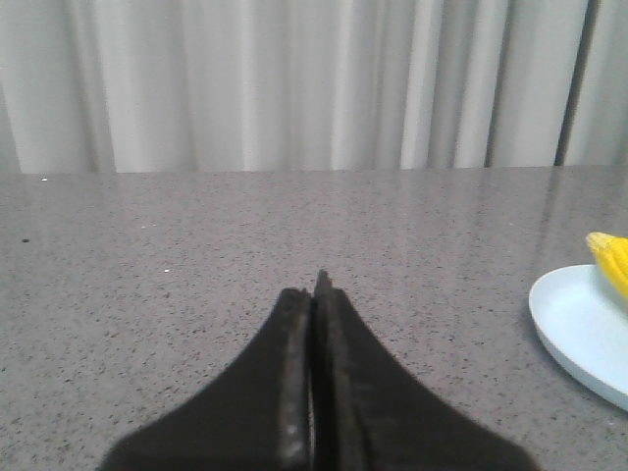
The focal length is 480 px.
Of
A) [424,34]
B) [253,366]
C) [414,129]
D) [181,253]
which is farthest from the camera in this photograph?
[414,129]

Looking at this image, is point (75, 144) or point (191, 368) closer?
point (191, 368)

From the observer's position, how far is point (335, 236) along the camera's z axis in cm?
51.6

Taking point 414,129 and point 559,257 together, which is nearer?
point 559,257

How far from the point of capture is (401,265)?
46.0 centimetres

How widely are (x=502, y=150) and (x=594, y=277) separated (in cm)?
36.5

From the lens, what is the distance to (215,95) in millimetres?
672

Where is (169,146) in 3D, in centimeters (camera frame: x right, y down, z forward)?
(-20.8, -9.6, 69.0)

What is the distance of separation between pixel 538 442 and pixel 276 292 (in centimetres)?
22.0

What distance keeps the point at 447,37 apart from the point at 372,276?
397 millimetres

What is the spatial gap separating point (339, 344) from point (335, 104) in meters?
0.627

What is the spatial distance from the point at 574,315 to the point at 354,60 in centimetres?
42.7

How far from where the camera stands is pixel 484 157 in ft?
2.433

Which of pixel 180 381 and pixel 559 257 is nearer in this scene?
pixel 180 381

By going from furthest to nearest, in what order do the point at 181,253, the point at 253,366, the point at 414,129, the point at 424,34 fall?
the point at 414,129
the point at 424,34
the point at 181,253
the point at 253,366

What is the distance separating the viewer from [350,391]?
0.234 ft

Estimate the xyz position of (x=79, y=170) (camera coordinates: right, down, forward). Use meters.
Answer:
(-0.338, -0.063, 0.697)

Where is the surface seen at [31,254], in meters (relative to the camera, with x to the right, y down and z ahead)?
(-0.274, 0.040, 0.471)

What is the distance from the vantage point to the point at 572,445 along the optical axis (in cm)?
27.6

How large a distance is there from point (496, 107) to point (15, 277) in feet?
2.117

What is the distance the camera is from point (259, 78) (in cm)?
65.8

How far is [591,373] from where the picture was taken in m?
0.305

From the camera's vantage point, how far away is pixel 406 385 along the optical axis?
7.4cm
